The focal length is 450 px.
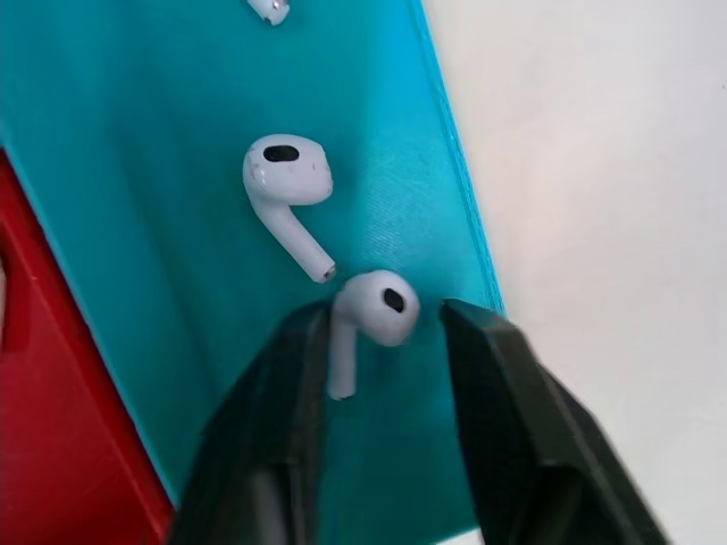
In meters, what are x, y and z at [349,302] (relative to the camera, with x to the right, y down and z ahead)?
(-0.002, 0.007, 0.096)

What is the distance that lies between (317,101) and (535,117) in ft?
0.175

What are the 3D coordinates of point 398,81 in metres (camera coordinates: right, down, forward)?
(0.009, -0.042, 0.099)

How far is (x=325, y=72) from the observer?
9.5 centimetres

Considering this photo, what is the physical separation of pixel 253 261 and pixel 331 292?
1.9cm

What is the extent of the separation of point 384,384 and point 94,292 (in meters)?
0.064

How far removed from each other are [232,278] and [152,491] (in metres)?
0.048

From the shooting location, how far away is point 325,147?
98 millimetres

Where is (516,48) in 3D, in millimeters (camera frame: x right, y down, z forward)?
(38, -53, 105)

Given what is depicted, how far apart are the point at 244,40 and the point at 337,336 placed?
66 mm

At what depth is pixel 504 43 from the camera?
105 mm

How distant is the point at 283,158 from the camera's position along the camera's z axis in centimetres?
8.9

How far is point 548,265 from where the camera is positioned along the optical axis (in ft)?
0.377

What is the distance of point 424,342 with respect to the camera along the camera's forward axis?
0.104m

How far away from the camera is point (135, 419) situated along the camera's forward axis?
8.8cm

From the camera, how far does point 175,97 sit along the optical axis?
0.310ft

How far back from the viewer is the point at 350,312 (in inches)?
3.77

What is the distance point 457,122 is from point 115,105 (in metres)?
0.078
